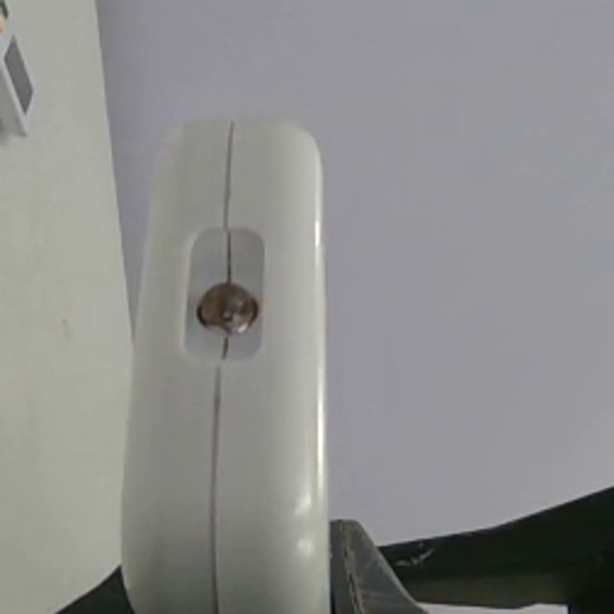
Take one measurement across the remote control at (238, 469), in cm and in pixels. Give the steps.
Actual size ≈ 1.7 cm
Endpoints: (125, 471), (327, 468)
Size in pixels = √((327 − 125)² + (471 − 468)²) = 202 px
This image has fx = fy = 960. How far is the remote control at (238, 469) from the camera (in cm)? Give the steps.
Depth = focal length × actual size / size in pixels = 960 × 1.7 / 202 = 8.1 cm
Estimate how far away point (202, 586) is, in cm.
7.7
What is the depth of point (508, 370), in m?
0.84
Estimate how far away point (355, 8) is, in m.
0.89
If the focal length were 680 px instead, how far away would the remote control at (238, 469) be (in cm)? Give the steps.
Depth = focal length × actual size / size in pixels = 680 × 1.7 / 202 = 5.7 cm
